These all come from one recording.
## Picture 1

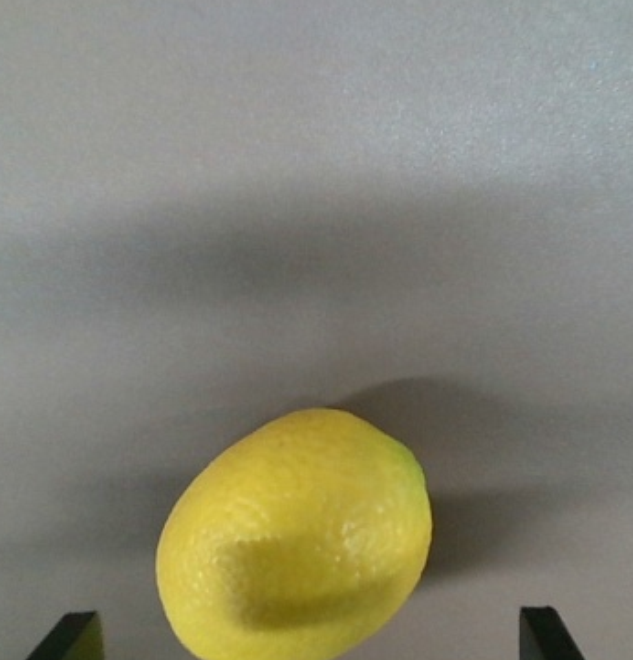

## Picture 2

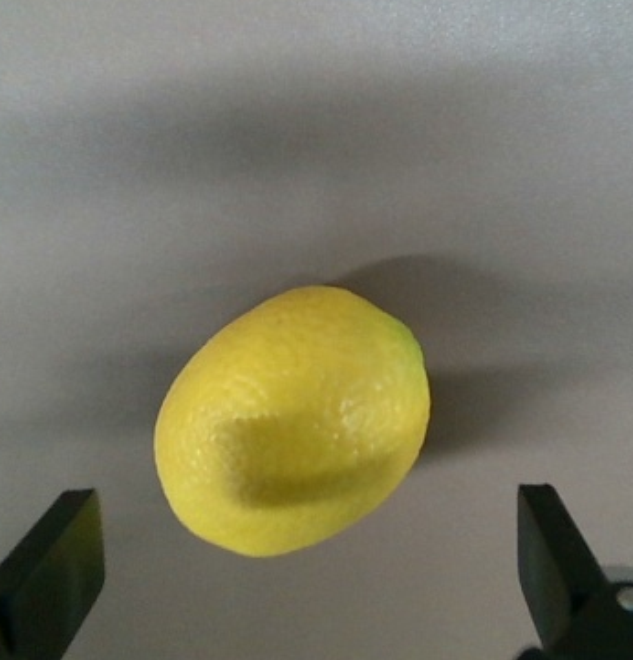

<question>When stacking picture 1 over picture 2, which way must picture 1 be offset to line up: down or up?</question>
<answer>up</answer>
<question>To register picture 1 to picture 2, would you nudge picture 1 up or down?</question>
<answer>up</answer>
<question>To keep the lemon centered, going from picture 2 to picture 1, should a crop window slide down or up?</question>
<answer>down</answer>
